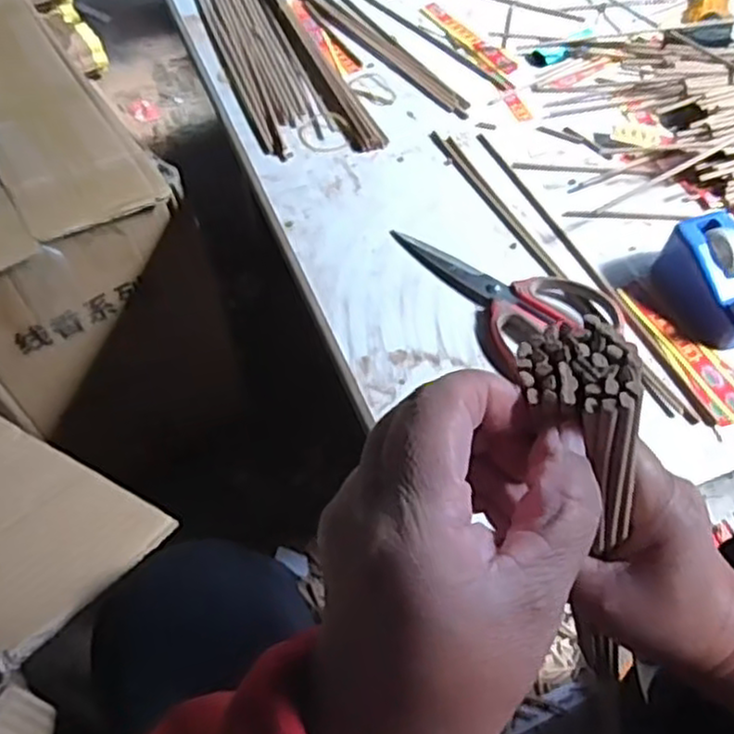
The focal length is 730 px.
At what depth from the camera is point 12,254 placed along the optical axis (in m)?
0.679

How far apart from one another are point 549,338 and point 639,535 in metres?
0.104

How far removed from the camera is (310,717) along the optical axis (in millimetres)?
199

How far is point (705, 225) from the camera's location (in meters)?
0.568

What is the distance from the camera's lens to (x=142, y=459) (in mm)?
902

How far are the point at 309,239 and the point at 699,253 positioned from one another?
313 millimetres

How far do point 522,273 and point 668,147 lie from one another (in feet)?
0.677

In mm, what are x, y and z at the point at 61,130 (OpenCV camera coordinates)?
(-298, -232, 757)

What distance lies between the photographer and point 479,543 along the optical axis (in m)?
0.183

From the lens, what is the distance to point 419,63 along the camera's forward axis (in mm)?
764

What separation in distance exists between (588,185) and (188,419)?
0.550 metres

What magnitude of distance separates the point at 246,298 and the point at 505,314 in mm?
637

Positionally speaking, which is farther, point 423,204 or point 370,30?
point 370,30

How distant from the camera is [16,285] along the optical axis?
69.9 centimetres

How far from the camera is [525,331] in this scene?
565 millimetres

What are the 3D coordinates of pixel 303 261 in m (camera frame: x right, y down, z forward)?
(-0.050, -0.085, 0.612)

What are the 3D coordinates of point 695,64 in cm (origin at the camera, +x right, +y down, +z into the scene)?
(32.9, -30.0, 72.6)

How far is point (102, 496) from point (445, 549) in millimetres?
459

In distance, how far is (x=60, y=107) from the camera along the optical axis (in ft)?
2.547

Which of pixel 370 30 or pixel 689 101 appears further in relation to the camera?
pixel 370 30
